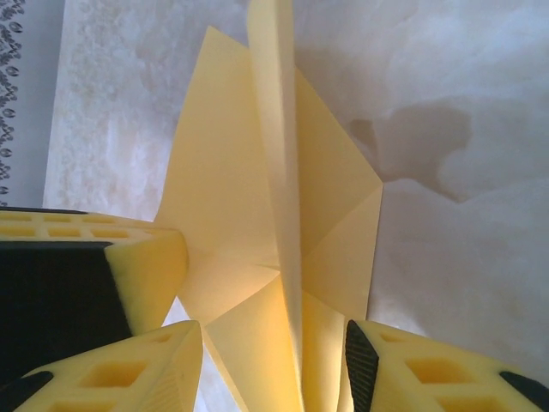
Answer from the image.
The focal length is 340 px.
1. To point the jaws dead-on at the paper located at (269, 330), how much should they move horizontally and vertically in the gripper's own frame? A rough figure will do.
left: 2 mm, down: 25 mm
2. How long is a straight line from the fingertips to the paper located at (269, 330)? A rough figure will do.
37 mm
